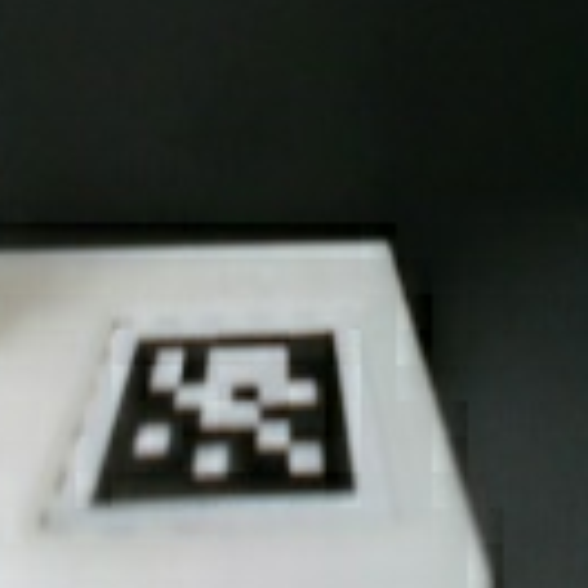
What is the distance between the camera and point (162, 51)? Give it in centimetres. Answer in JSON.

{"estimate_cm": 8.9}

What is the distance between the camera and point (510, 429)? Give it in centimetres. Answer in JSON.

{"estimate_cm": 9.9}

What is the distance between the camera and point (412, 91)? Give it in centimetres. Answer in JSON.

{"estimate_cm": 9.1}

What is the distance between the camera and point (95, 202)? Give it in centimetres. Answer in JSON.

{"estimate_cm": 9.2}

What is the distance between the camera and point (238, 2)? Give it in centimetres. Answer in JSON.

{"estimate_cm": 8.8}

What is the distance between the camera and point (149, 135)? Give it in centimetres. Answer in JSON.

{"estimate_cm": 9.1}

